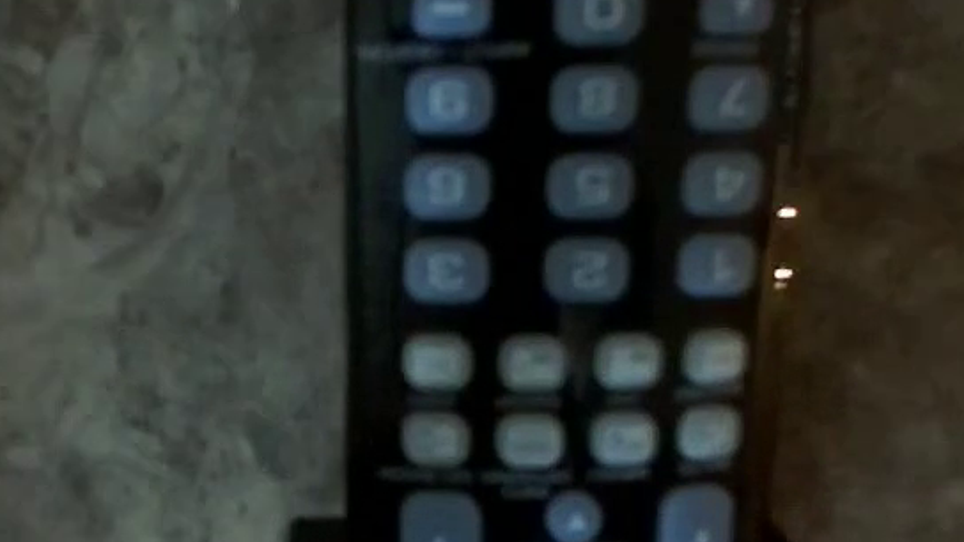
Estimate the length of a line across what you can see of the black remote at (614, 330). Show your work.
Physical size ≈ 4.2 cm
Opposite edges: (351, 330), (768, 330)
Size in pixels = 768 − 351 = 417 px
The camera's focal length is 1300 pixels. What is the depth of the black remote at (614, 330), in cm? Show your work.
Distance = focal length × physical size / size in pixels = 1300 × 4.2 / 417 = 13.1 cm
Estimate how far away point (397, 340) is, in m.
0.13
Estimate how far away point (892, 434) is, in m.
0.16
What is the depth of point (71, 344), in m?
0.17
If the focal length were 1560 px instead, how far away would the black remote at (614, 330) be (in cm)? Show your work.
Distance = focal length × physical size / size in pixels = 1560 × 4.2 / 417 = 15.7 cm
